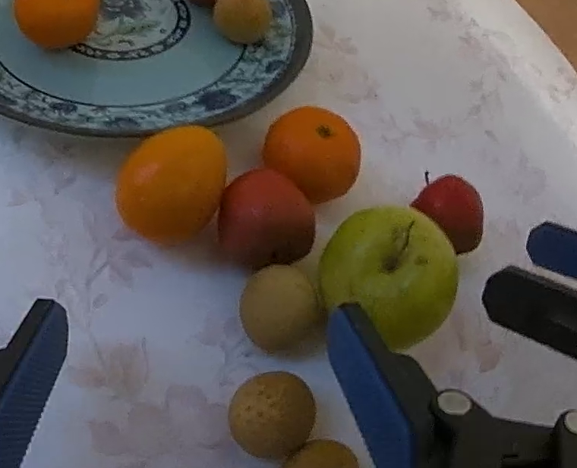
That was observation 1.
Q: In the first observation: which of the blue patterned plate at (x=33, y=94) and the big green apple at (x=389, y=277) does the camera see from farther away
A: The blue patterned plate
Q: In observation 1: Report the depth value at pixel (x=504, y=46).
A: 288 millimetres
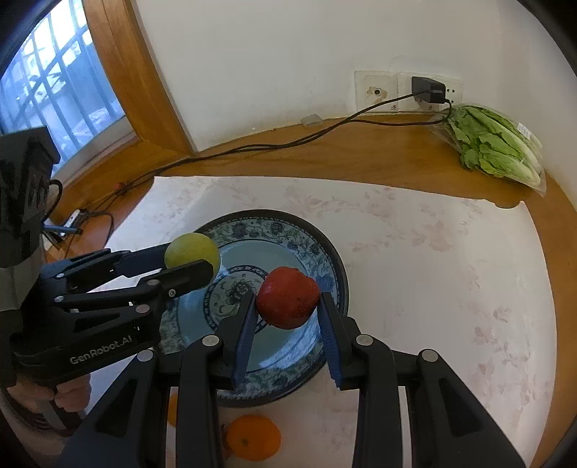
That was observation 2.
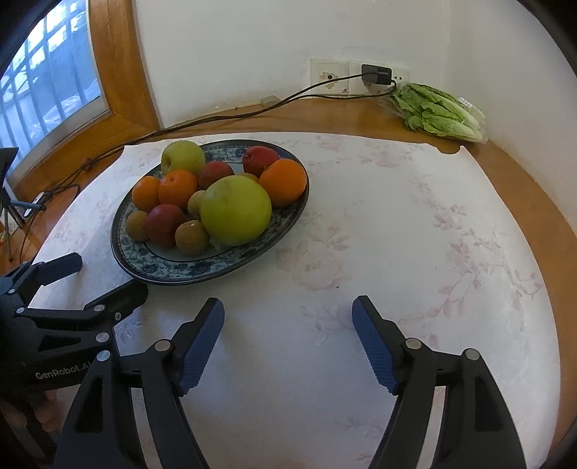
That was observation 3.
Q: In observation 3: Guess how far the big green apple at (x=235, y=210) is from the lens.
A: 121 millimetres
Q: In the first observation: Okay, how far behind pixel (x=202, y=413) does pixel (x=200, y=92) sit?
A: 46 millimetres
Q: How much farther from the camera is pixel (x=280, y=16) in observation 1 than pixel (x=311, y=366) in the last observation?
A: 103 millimetres
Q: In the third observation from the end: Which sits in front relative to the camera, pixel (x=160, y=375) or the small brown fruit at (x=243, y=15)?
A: Pixel (x=160, y=375)
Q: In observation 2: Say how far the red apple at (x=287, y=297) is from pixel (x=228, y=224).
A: 138 millimetres
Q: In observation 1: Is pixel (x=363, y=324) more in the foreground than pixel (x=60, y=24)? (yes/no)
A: Yes
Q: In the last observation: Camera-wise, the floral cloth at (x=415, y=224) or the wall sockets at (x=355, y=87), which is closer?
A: The floral cloth
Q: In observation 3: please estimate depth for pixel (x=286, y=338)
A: 113 millimetres
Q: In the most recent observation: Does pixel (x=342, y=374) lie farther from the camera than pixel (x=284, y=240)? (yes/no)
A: No
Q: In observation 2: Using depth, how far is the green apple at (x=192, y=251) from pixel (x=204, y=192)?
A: 174 millimetres
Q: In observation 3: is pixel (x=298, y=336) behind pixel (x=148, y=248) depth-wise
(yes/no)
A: No
